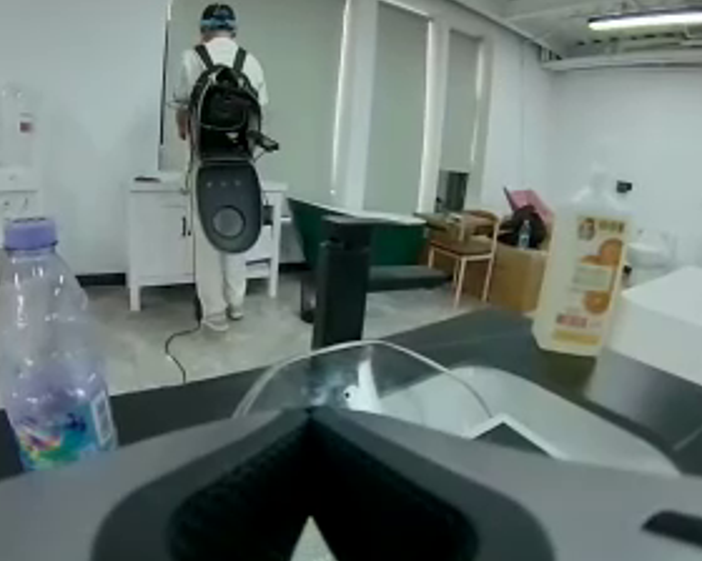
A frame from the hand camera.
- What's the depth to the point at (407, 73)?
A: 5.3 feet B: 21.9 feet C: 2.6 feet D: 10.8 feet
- D
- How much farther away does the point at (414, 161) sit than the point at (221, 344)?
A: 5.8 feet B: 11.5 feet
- A
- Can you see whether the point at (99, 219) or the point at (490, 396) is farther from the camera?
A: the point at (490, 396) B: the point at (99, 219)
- B
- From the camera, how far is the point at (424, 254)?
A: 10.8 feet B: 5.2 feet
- A
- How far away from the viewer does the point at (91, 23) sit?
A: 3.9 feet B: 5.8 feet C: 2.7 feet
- B
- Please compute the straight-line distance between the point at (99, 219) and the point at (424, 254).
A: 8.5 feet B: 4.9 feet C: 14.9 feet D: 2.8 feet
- A
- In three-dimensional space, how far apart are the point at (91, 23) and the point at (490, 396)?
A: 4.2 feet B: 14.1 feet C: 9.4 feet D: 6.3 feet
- C
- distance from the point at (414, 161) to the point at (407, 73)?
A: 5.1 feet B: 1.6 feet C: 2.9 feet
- C
